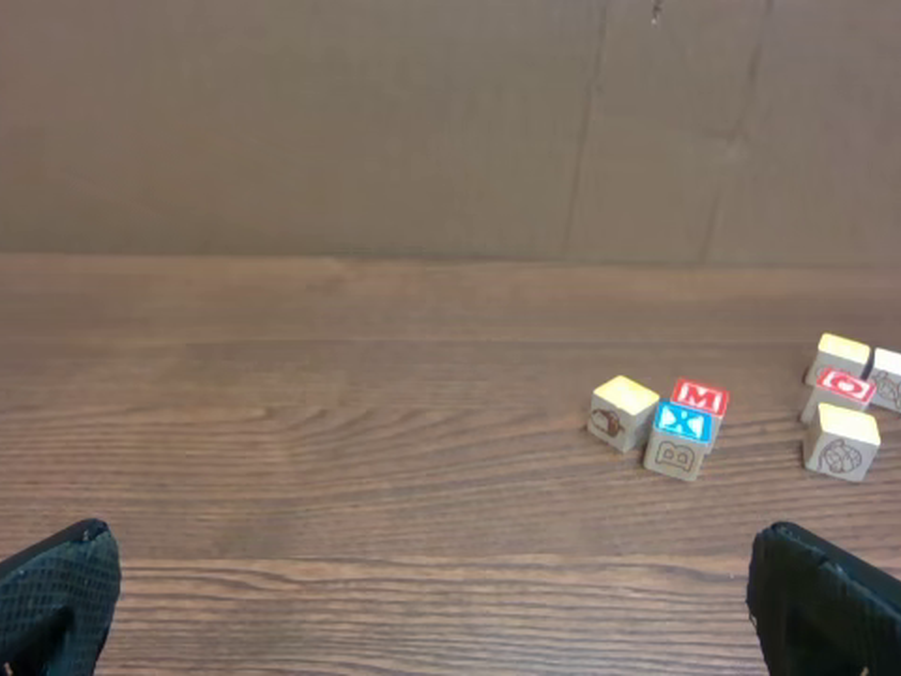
**With the gripper opened to 5.5 cm, will the pale block seen at column 624, row 400 fit between the fingers?**
Yes.

**distance camera the red-edged block seen at column 836, row 382
Answer in centimeters. Number only.**
39.0

**Say the depth of the pale block seen at column 624, row 400. Answer in centimeters. Number only.**
36.3

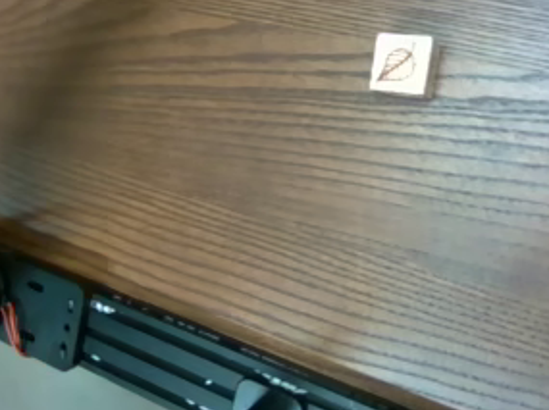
**With the gripper opened to 6 cm, will the white block seen at column 405, row 58 fit between the fingers?**
Yes.

**distance camera the white block seen at column 405, row 58
Answer in centimeters. Number only.**
33.1

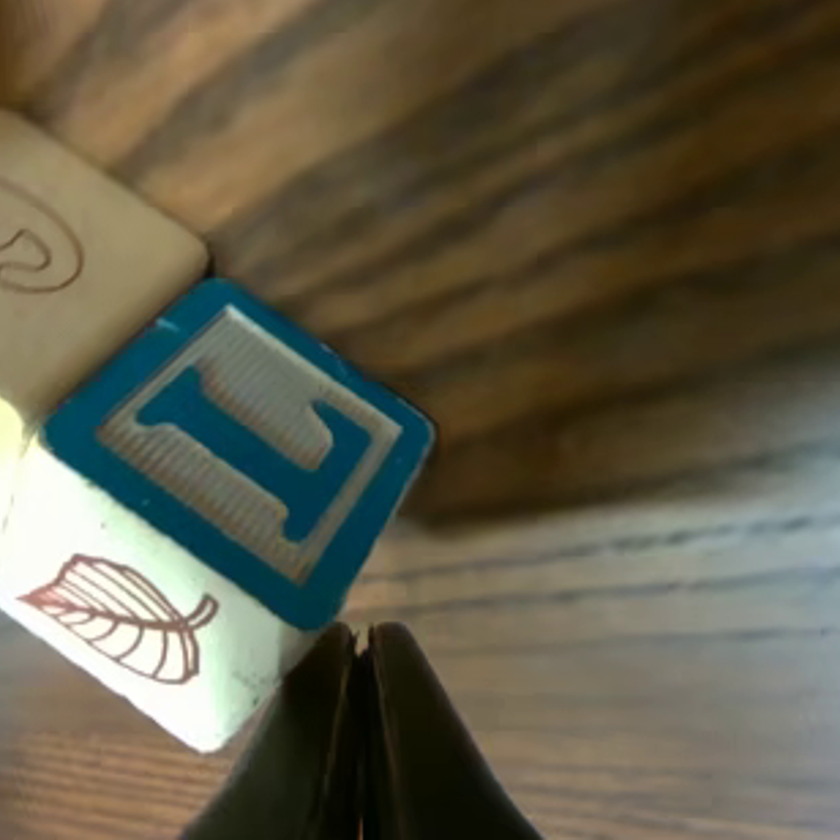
**distance camera the pale block seen at column 219, row 467
Answer in centimeters. Number only.**
8.1

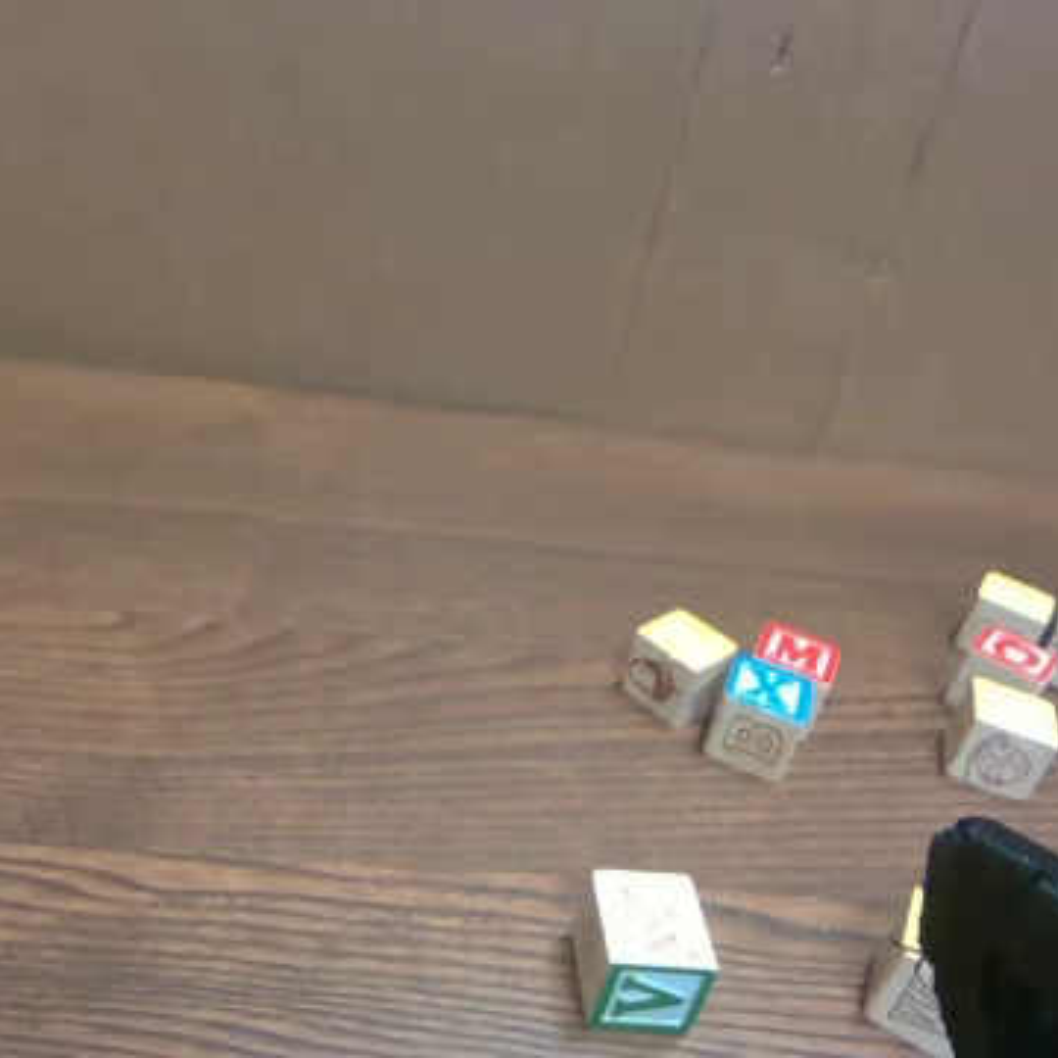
**distance camera the pale block seen at column 683, row 648
Answer in centimeters. Number only.**
36.8

